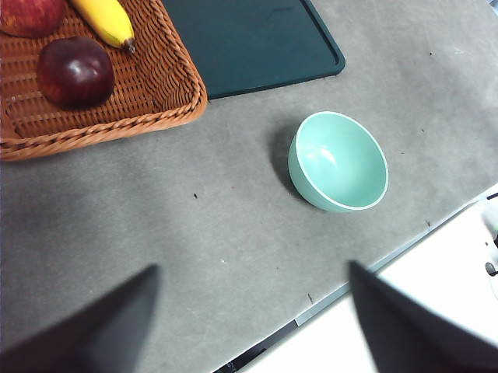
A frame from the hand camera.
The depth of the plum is eleven inches.
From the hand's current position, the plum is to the left.
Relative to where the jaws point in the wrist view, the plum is two inches up.
